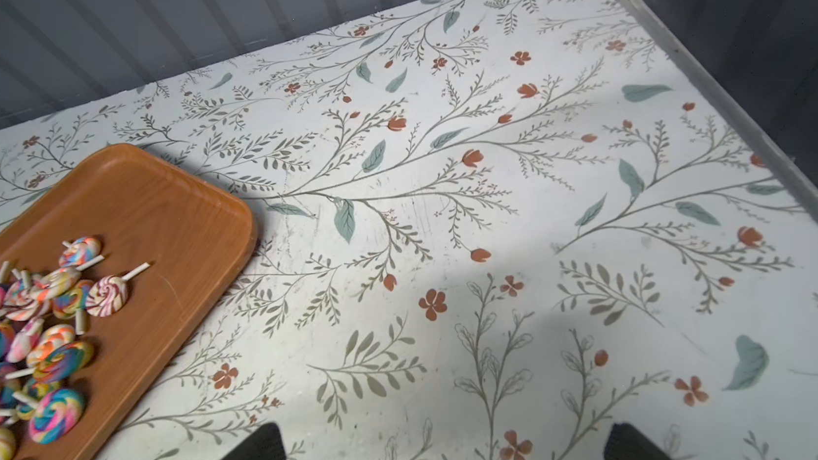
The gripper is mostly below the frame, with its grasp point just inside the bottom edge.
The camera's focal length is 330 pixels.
lateral correction for the brown tray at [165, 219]: left
fingers to the brown tray forward along the gripper's pointing direction (cm): 16.9
